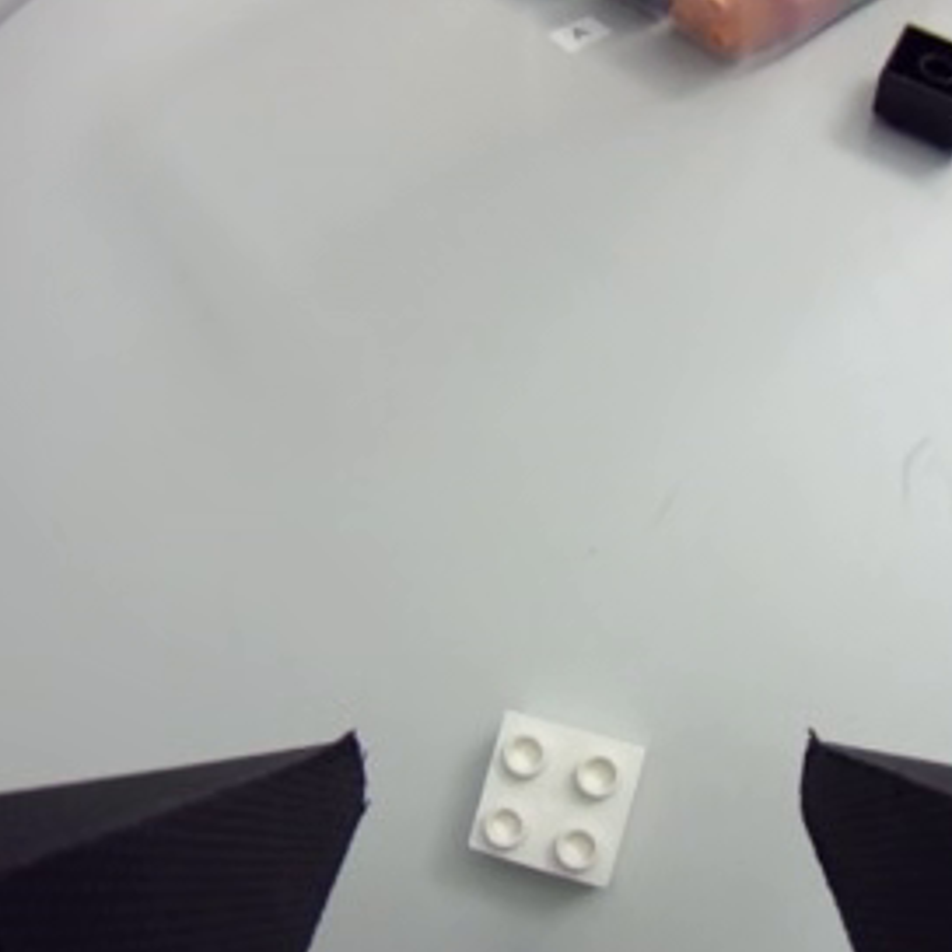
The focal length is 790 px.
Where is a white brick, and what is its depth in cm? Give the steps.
Location: (558, 799)
Edge pixels: (484, 778), (625, 818)
Size in the image = √((625 - 484)² + (818 - 778)²) = 147 px
Real size ≈ 3.2 cm
Depth = focal length × real size / size in the image = 790 × 3.2 / 147 = 17.2 cm
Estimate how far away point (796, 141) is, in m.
0.216
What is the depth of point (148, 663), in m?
0.203
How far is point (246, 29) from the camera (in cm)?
26.9
